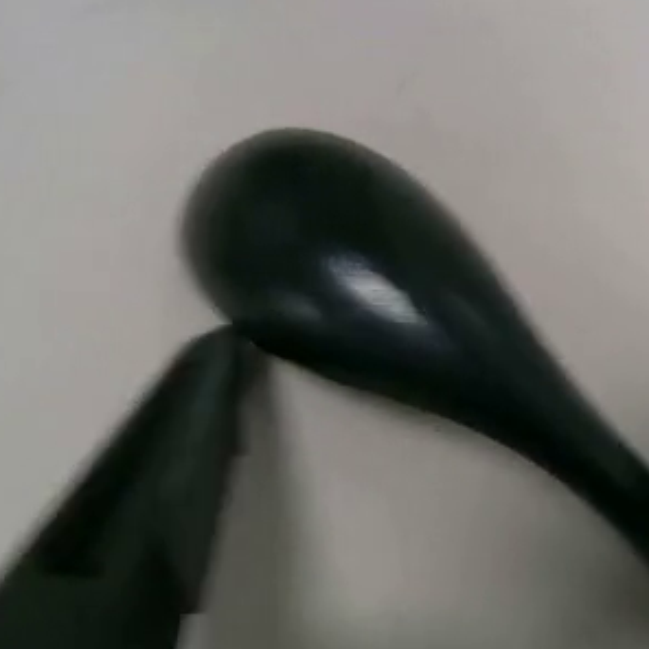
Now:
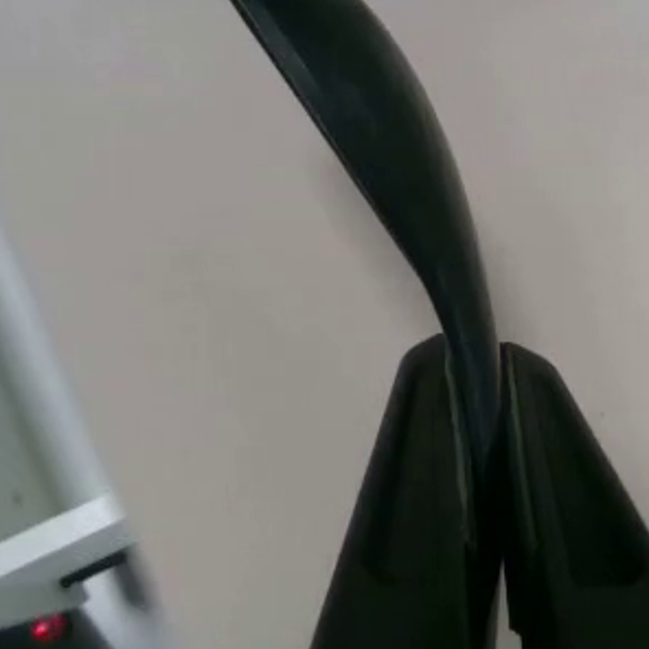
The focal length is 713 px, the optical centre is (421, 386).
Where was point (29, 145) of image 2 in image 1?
out of view
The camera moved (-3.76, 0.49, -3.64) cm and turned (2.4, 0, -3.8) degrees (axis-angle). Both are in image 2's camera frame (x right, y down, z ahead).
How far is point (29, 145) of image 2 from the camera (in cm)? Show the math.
Match in image 1: out of view, so can't triangulate
Depth ≈ 15.3 cm
